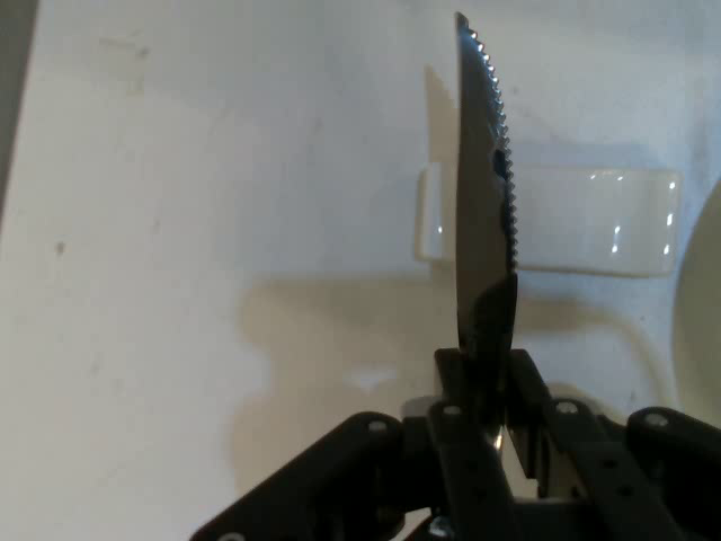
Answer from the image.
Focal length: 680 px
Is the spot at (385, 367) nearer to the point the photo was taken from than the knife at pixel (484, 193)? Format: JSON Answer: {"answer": false}
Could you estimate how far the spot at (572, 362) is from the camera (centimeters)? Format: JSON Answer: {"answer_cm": 22.2}
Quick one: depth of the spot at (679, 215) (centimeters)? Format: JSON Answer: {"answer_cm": 21.2}
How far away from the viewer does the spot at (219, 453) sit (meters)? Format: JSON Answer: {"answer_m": 0.247}
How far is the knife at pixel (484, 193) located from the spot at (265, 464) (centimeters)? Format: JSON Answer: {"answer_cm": 13.7}
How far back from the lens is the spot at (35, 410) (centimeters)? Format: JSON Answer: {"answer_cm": 26.1}
